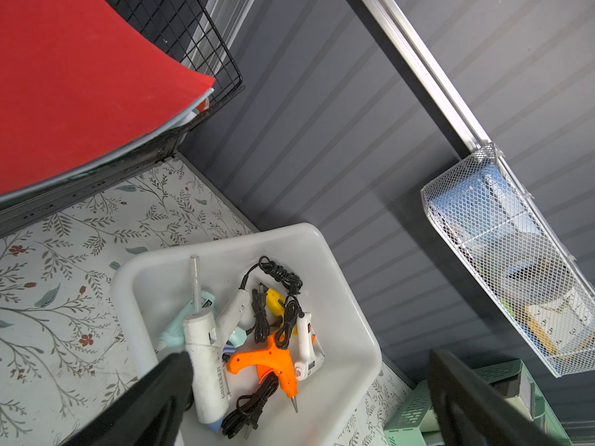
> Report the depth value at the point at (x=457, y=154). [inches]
17.0 inches
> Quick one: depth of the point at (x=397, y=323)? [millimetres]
666 millimetres
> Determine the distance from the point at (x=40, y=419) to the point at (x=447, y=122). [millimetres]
652 millimetres
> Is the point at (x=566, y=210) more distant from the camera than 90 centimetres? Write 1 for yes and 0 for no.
0
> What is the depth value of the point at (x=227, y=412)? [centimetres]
38.8 centimetres
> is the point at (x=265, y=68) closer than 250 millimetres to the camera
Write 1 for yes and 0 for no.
0
